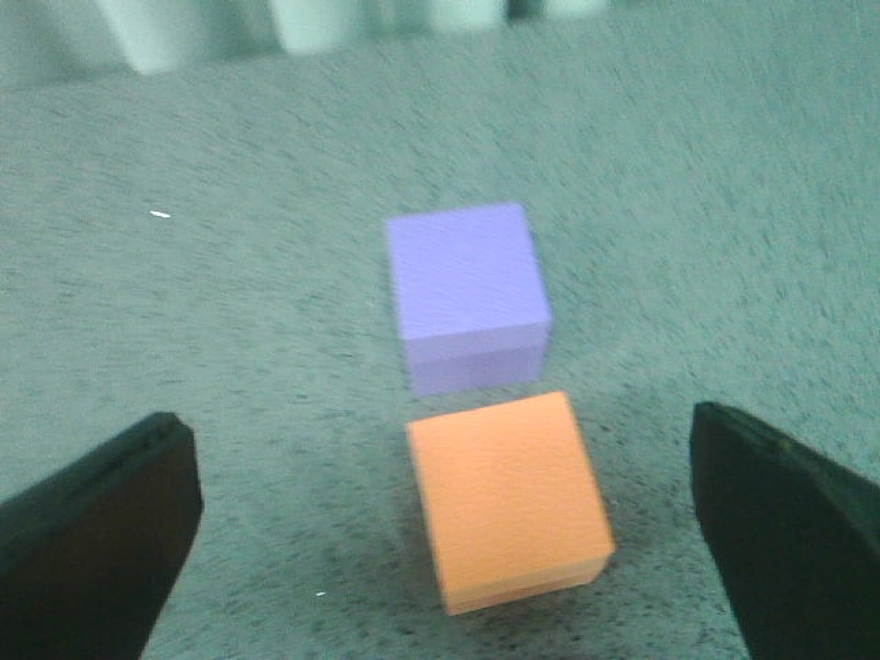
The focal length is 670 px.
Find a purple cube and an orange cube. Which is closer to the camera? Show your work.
Purple cube: at (475, 319), depth: about 27.5 cm
Orange cube: at (512, 498), depth: about 23.6 cm
Depths: 23.6 < 27.5
Closer: orange cube
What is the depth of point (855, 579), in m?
0.066
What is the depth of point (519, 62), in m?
0.440
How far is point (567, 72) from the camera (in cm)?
43.4
